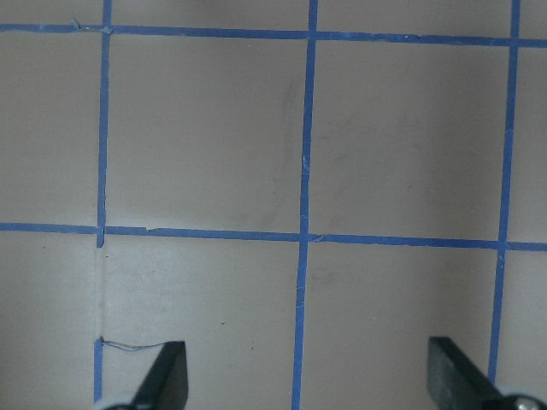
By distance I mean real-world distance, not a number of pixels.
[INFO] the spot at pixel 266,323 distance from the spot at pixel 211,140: 23.2 cm.
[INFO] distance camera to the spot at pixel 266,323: 48.8 cm.
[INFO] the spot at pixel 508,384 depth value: 48.8 cm.
